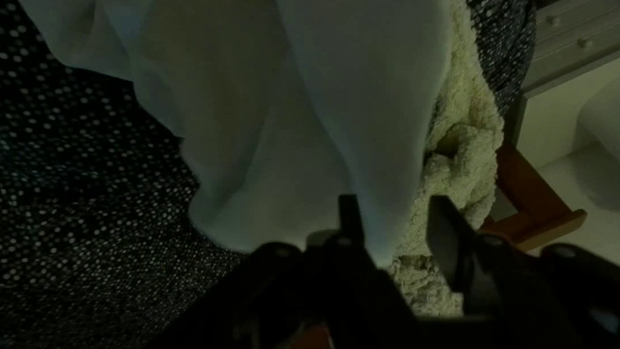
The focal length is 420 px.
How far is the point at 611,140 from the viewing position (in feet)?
2.829

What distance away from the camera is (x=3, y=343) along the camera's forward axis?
0.525 m

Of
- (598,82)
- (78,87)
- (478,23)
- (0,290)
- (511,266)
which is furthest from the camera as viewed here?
(598,82)

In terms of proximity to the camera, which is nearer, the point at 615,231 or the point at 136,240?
the point at 136,240

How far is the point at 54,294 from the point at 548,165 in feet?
3.403

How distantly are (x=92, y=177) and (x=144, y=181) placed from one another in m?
0.042

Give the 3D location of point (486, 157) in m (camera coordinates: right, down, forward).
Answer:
(0.192, -0.019, 0.452)

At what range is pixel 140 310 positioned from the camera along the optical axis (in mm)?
613

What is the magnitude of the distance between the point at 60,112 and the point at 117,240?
0.649 ft

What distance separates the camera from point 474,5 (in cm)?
51.0

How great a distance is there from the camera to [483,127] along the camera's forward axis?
1.575 feet

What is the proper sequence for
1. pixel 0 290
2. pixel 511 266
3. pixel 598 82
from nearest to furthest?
pixel 511 266, pixel 0 290, pixel 598 82

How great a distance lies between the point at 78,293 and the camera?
50.8 cm

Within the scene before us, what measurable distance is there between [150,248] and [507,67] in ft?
1.828

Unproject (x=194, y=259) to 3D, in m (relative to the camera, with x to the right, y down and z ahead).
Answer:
(-0.155, 0.114, 0.562)

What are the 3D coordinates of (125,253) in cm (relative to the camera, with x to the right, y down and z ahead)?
(-21.0, 9.0, 47.9)

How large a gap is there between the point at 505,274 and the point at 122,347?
2.379 feet

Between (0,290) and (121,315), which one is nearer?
(0,290)

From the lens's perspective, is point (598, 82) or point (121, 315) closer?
point (121, 315)

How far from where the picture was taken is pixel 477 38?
54.6 cm

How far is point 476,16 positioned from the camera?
1.713 ft

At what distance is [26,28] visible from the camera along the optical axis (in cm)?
25.1

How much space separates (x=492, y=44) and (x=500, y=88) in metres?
0.099
